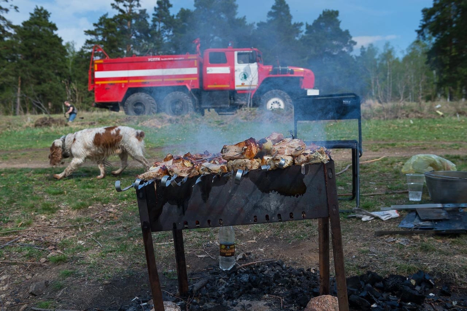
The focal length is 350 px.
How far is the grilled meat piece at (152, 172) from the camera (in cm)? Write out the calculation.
Edges: (137, 178), (165, 165)
Physical size ≈ 16.8 cm
Size in the image = √((165 − 137)² + (178 − 165)²) = 31 px
Depth = focal length × physical size ÷ size in the image = 350 × 16.8 ÷ 31 = 189.7 cm
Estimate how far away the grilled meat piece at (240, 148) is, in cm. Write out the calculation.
Edges: (222, 157), (258, 146)
Physical size ≈ 21.6 cm
Size in the image = √((258 − 222)² + (157 − 146)²) = 38 px
Depth = focal length × physical size ÷ size in the image = 350 × 21.6 ÷ 38 = 198.9 cm
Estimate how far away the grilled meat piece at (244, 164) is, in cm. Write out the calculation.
Edges: (227, 165), (261, 164)
Physical size ≈ 18.3 cm
Size in the image = √((261 − 227)² + (165 − 164)²) = 34 px
Depth = focal length × physical size ÷ size in the image = 350 × 18.3 ÷ 34 = 188.4 cm
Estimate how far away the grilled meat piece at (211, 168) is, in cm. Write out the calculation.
Edges: (199, 169), (227, 167)
Physical size ≈ 14.8 cm
Size in the image = √((227 − 199)² + (169 − 167)²) = 28 px
Depth = focal length × physical size ÷ size in the image = 350 × 14.8 ÷ 28 = 185.0 cm
